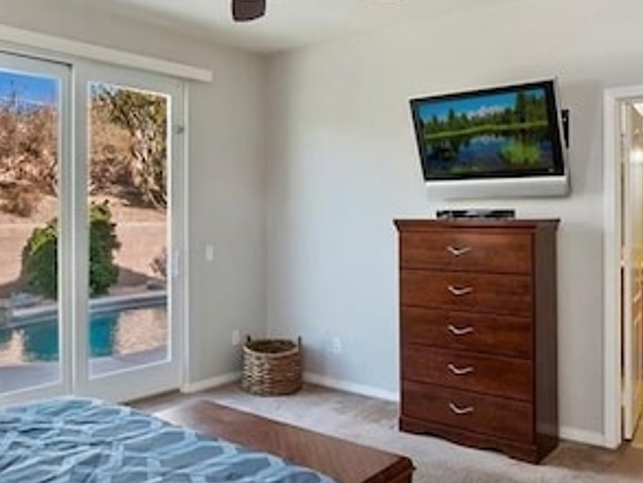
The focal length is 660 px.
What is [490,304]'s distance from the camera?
3.84 m

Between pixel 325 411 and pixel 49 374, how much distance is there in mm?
1833

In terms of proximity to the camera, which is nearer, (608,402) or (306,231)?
(608,402)

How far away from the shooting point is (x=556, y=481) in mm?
3480

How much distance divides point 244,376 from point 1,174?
92.8 inches

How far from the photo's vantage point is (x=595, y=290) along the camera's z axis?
13.1 ft

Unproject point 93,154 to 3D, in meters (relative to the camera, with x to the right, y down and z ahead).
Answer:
(-1.53, -0.58, 4.29)

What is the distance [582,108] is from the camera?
399 cm

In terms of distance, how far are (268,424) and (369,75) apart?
3070 millimetres

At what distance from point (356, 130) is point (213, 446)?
10.9 ft

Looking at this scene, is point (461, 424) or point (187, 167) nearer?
point (461, 424)

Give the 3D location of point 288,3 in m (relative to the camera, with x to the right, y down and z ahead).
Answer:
(-0.21, -1.51, 4.07)

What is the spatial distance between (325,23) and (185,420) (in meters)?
3.03

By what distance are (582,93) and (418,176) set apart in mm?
1215

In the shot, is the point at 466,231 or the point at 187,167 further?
the point at 187,167

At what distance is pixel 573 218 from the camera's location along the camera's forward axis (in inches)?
160

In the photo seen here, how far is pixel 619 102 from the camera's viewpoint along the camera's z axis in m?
3.88

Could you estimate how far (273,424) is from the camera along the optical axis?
2.60m

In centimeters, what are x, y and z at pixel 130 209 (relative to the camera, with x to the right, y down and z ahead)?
(-135, -23, 457)

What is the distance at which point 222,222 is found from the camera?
5.22 meters

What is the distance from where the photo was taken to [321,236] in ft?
17.3
